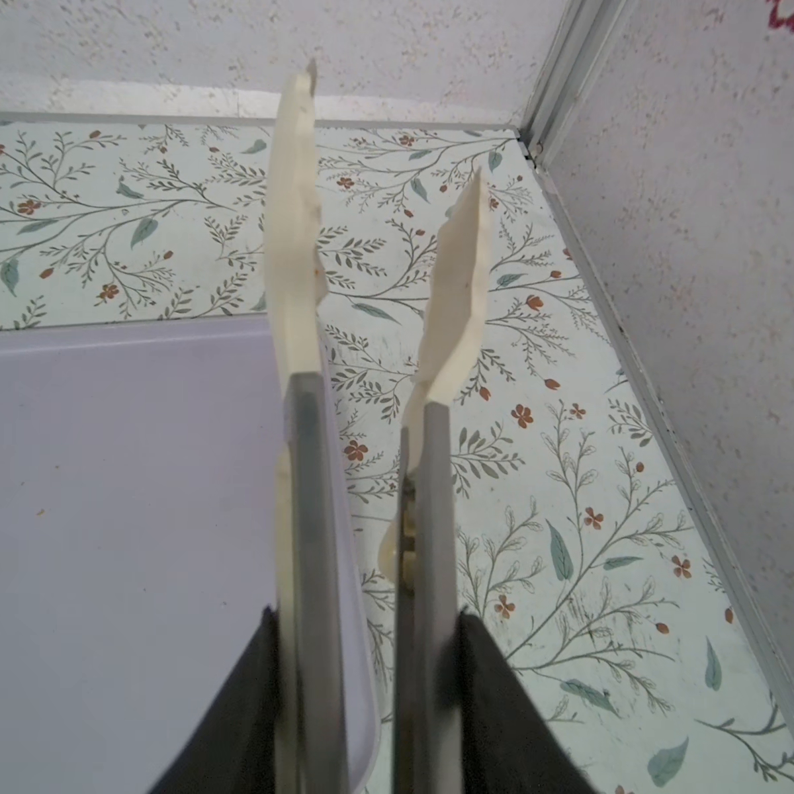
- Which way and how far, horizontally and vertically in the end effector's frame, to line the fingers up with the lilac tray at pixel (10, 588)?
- left 0.190 m, then down 0.107 m
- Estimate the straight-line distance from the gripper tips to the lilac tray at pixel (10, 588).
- roughly 0.241 m
